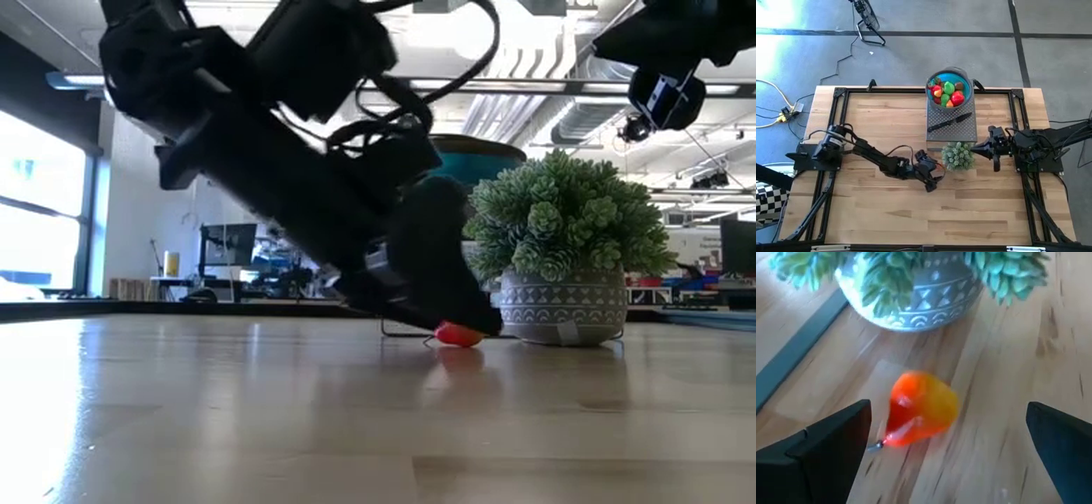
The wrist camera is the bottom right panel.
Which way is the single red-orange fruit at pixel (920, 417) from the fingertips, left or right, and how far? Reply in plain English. It's 1.3 centimetres left.
